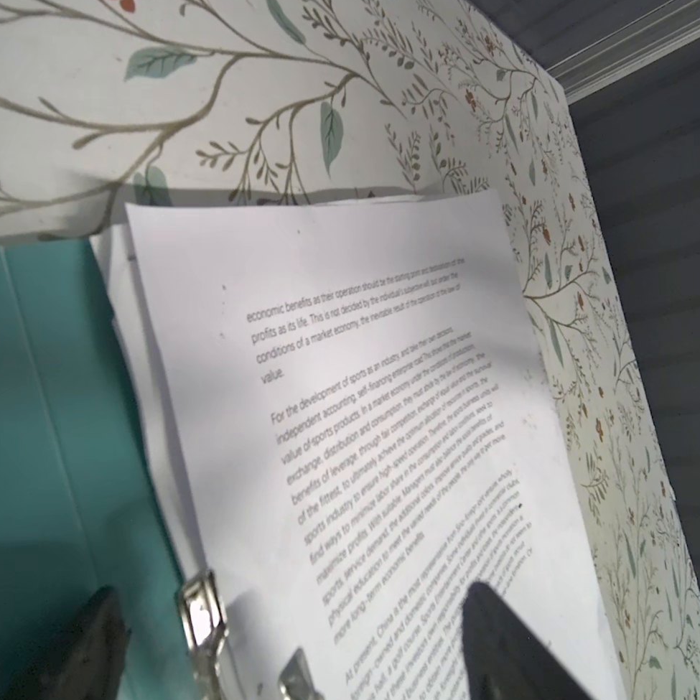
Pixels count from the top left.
**aim check on the metal clip @ (x=205, y=621), tolerance 1 centimetre
Options: Yes | No**
No

**How far ahead of the fingertips, along the gripper's axis, is the metal clip @ (x=205, y=621)?**
1.1 centimetres

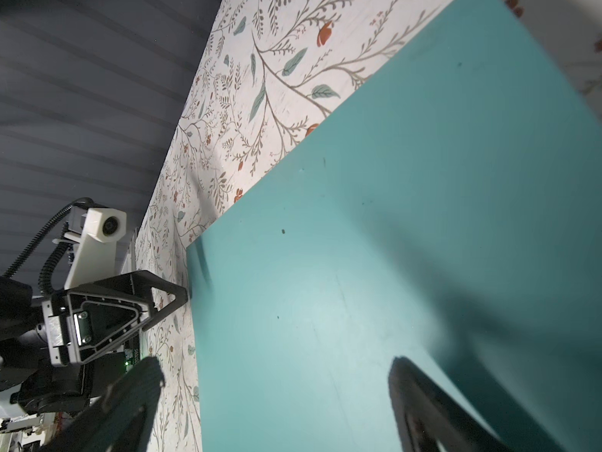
**How far ahead of the fingertips, along the gripper's axis, is the folder @ (x=378, y=238)?
Options: 8.5 centimetres | 4.9 centimetres | 2.8 centimetres**
4.9 centimetres

